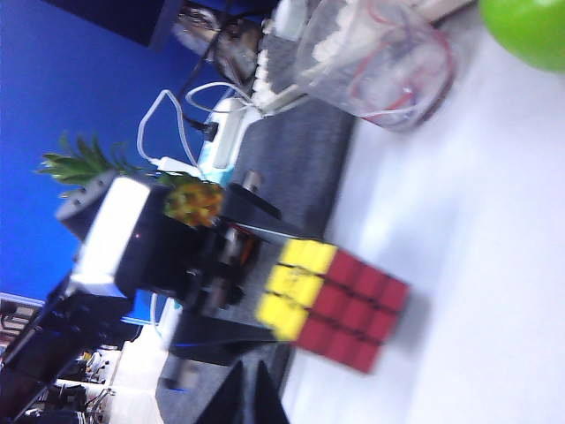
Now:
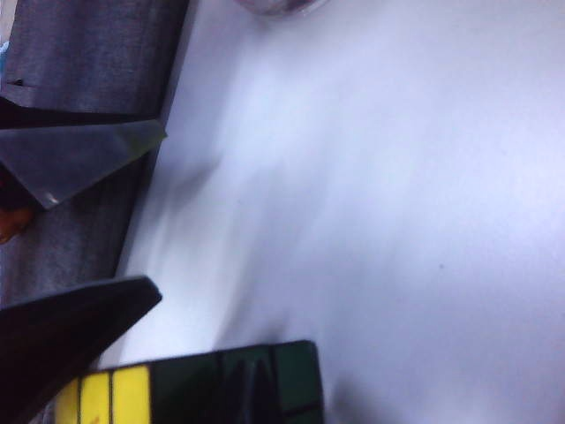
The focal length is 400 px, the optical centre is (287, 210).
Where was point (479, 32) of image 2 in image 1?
[510, 129]
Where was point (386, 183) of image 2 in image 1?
[468, 208]
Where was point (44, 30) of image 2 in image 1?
[260, 154]
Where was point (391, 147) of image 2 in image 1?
[470, 190]
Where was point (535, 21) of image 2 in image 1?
[534, 121]
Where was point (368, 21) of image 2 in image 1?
[455, 130]
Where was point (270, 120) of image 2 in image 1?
[403, 186]
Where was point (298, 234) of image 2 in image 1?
[421, 244]
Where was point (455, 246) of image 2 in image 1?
[503, 232]
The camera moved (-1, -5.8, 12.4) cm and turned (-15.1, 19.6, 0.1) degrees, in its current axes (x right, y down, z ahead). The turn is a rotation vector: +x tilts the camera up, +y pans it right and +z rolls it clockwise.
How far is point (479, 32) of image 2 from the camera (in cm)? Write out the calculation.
Same point in image 1: (510, 129)
Lens distortion: small
Without the rotation = (510, 129) rotated by (15.1, -19.6, -0.1) degrees = (365, 27)
Parallax in x = 365 - 479 = -114 px
Pixels from centre = 365 - 287 = 78 px
Depth = (focal length * move right - pixels from centre * move ahead) / parallax = (400 * (-1) - 78 * 12.4) / (-114) = (-400 - 967.2) / (-114) = -1367.2 / (-114) = 12.0 cm
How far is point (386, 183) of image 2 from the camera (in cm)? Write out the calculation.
Same point in image 1: (468, 208)
Lens distortion: small
Without the rotation = (468, 208) rotated by (15.1, -19.6, -0.1) degrees = (323, 104)
Parallax in y = 104 - 183 = -79 px
Pixels from centre = 104 - 210 = -106 px
Depth = (focal length * move down - pixels from centre * move ahead) / parallax = (400 * (-5.8) - (-106) * 12.4) / (-79) = (-2320 - (-1314.4)) / (-79) = -1005.6 / (-79) = 12.7 cm
